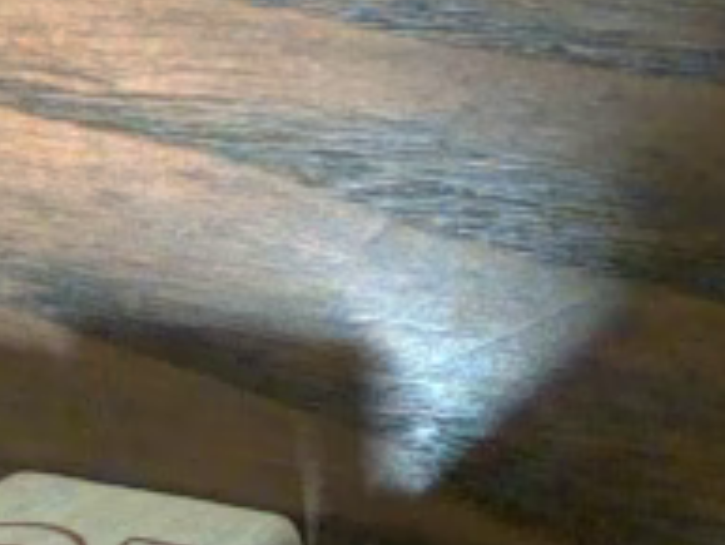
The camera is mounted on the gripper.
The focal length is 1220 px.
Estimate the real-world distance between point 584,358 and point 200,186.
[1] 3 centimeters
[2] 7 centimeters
1
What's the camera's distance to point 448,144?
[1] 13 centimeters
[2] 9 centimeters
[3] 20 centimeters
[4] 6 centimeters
2
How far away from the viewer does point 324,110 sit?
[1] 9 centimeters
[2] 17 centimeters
1
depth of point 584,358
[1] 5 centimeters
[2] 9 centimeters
2
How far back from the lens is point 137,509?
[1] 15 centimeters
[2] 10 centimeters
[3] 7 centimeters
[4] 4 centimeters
2
